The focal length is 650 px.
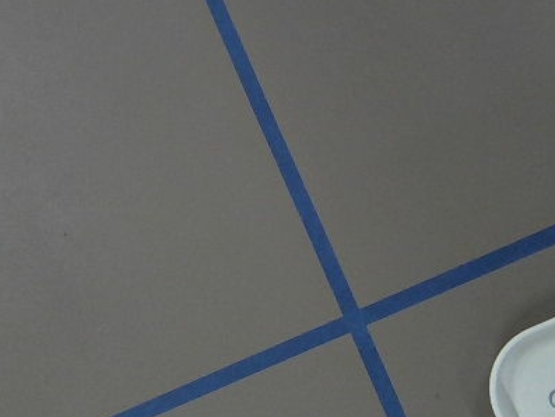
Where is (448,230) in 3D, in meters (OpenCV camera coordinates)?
(0.096, 0.012, 0.361)

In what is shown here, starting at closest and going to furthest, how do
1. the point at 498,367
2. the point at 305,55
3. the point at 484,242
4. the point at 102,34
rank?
the point at 498,367 < the point at 484,242 < the point at 305,55 < the point at 102,34

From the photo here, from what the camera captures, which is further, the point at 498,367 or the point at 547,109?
the point at 547,109

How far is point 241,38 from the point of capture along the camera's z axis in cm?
39.9

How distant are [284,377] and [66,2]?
0.899 ft

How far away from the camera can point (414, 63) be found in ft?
1.23

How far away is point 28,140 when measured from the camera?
0.42 meters

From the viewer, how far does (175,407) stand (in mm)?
382

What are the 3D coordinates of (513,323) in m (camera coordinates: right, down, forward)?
(0.129, 0.063, 0.348)

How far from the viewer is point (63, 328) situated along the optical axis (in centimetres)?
40.2

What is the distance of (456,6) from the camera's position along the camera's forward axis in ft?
1.23

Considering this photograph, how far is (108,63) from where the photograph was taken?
0.41 meters

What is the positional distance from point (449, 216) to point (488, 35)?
0.11 meters

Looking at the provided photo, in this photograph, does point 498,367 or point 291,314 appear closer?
point 498,367

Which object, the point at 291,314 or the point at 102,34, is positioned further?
the point at 102,34

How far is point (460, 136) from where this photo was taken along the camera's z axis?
0.37 m

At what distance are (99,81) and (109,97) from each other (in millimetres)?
12

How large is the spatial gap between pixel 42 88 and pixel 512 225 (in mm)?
300

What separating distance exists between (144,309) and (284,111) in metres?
0.15

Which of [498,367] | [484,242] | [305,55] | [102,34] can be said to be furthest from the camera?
[102,34]

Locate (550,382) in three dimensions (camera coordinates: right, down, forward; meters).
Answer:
(0.145, 0.093, 0.339)

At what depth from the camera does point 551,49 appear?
361 mm

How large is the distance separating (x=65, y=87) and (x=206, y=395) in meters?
0.21
